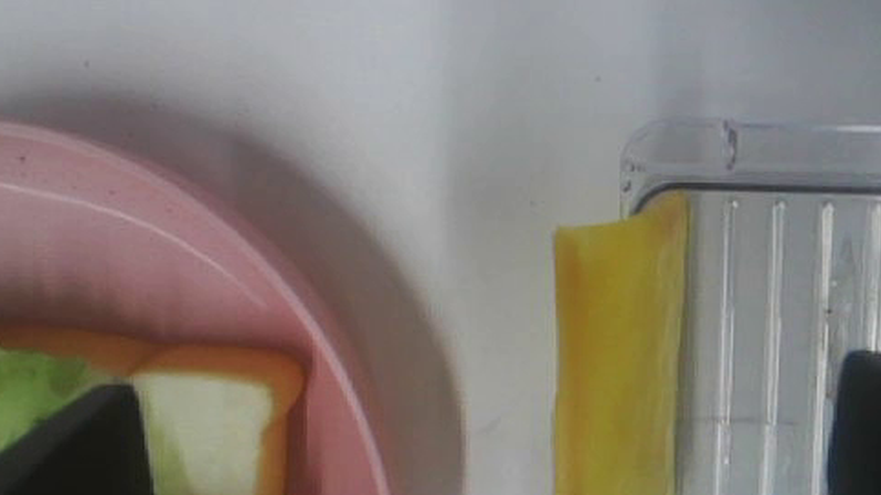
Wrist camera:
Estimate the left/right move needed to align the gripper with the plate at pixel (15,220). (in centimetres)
left 11.4 centimetres
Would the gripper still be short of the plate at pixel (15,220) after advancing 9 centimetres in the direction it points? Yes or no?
yes
